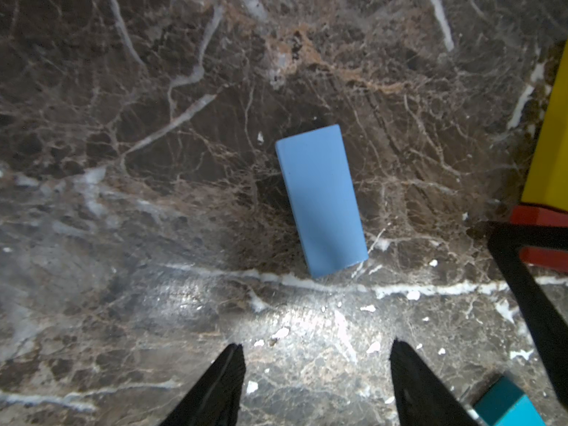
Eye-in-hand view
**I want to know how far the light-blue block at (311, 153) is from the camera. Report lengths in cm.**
10.7 centimeters

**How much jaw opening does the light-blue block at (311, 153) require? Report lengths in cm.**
2.9 centimeters

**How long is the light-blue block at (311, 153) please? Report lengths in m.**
0.060 meters

